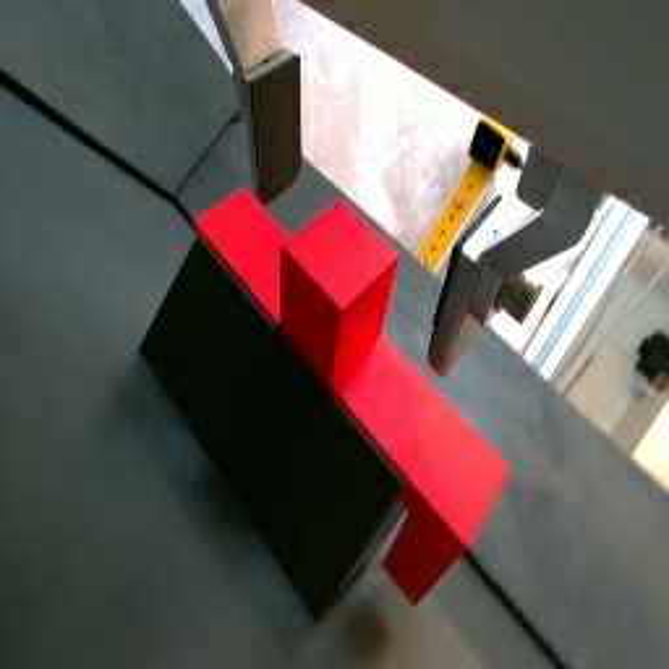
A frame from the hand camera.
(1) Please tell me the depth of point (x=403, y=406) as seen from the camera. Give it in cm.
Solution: Point (x=403, y=406) sits 15.5 cm from the camera.
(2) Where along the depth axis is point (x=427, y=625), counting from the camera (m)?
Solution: In camera coordinates, point (x=427, y=625) has a depth of 0.201 m.
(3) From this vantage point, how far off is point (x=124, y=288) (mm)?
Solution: The distance between the lens and point (x=124, y=288) is 224 mm.
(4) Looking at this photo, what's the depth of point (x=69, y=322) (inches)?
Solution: Relative to the camera, point (x=69, y=322) sits at a depth of 6.4 in.
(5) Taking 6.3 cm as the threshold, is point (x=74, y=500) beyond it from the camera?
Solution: yes
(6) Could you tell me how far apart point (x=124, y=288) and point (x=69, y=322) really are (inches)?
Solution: The segment joining point (x=124, y=288) and point (x=69, y=322) has a length of 2.5 in.
